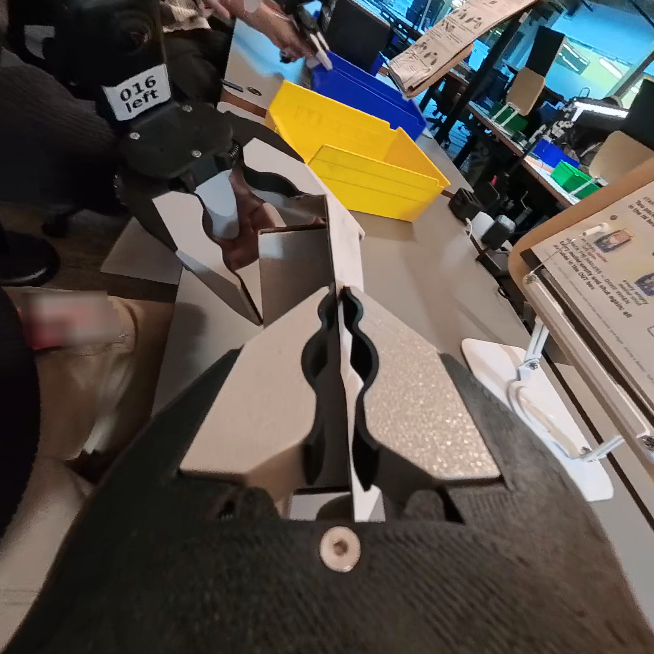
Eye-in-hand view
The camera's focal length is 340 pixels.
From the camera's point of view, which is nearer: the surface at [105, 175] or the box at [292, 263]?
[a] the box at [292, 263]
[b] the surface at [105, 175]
a

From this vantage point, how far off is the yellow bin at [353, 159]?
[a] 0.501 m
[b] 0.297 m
a

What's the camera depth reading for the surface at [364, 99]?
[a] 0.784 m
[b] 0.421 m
a

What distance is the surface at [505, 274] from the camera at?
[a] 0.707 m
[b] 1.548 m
a

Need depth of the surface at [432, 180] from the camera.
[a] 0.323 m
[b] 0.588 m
b

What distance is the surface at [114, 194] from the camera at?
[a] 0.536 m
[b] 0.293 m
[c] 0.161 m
b

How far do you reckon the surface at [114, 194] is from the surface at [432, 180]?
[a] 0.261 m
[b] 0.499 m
b

